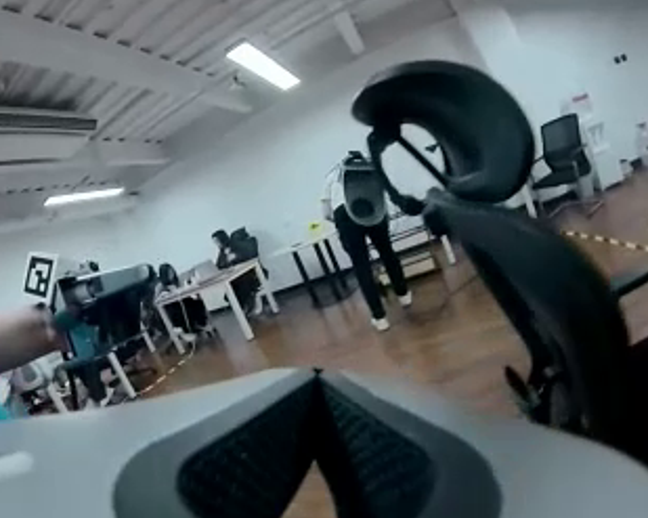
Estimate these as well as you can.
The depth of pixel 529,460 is 5.9 centimeters.
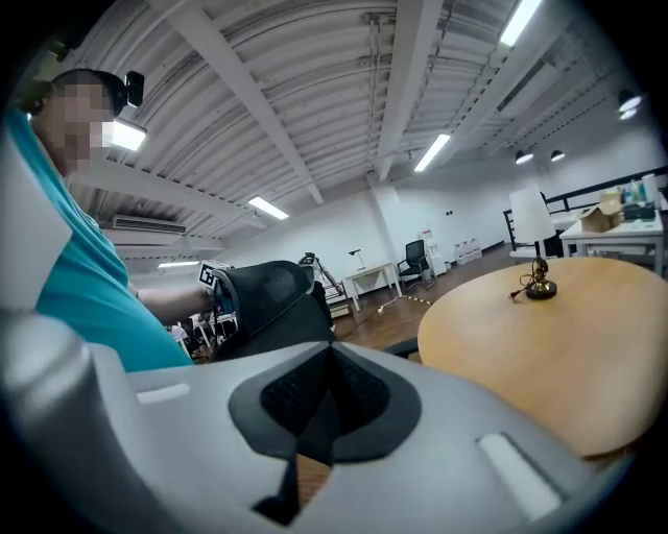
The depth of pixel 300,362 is 8.1 centimeters.
